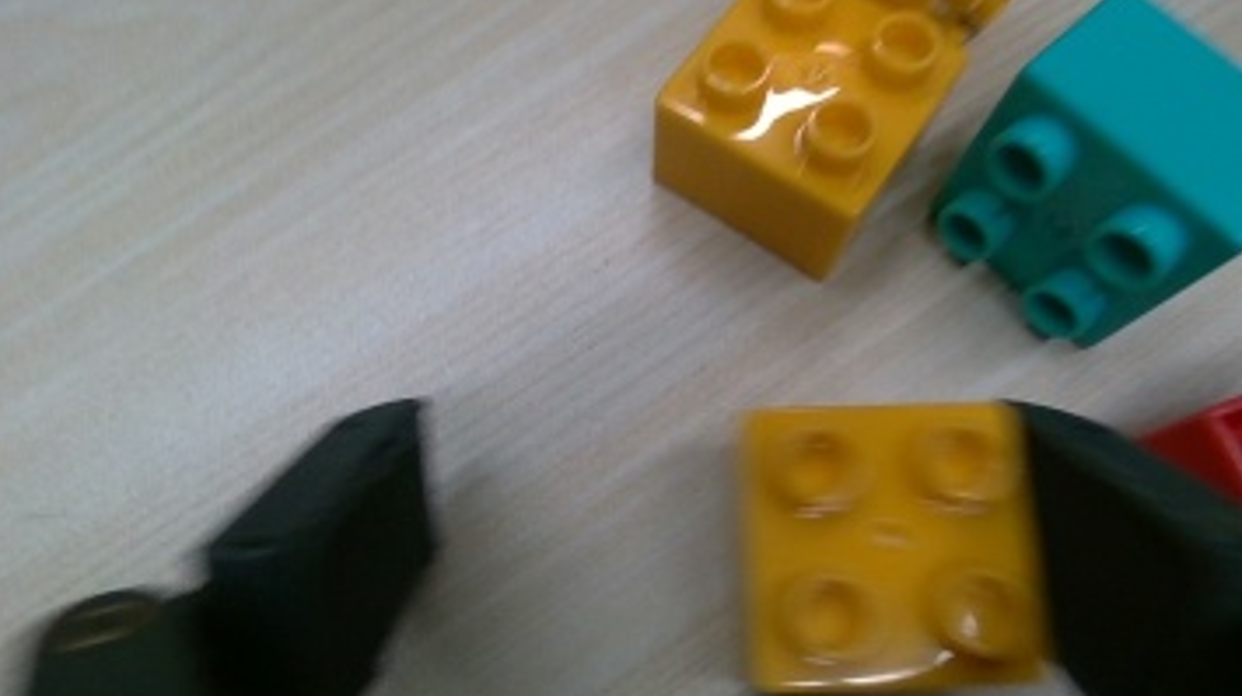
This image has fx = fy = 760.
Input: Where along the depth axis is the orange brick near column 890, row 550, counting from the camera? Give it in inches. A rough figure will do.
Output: 3 in.
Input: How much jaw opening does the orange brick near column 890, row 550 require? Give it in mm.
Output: 30 mm.
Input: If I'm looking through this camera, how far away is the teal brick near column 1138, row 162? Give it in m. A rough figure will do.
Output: 0.08 m.
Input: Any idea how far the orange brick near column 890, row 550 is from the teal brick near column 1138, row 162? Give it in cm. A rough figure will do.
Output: 5 cm.
